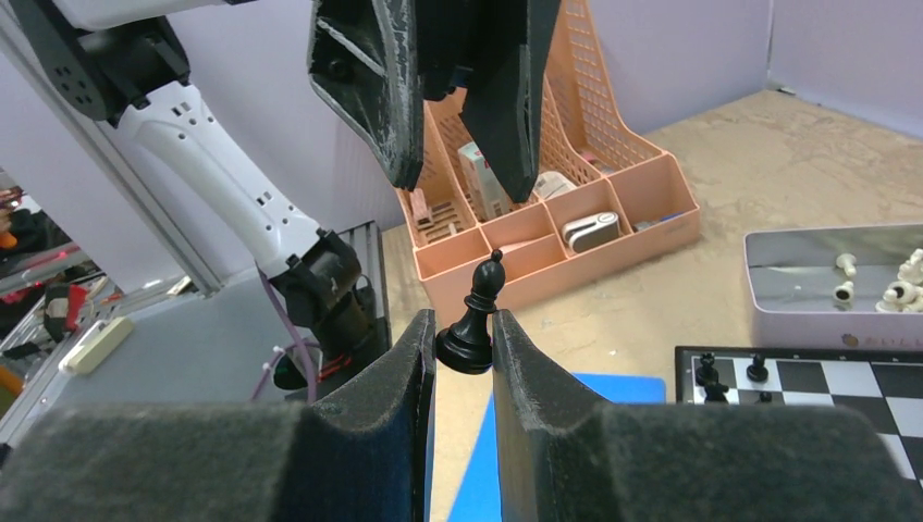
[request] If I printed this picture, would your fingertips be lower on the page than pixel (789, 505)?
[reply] No.
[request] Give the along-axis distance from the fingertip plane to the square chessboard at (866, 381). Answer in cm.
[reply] 7.3cm from the fingertips.
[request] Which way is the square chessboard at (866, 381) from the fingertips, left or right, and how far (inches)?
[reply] Roughly 11.9in right.
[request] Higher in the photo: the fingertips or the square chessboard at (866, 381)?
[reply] In the photo, the fingertips appear higher than the square chessboard at (866, 381).
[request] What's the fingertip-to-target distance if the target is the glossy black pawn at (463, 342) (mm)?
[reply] That's about 14mm.
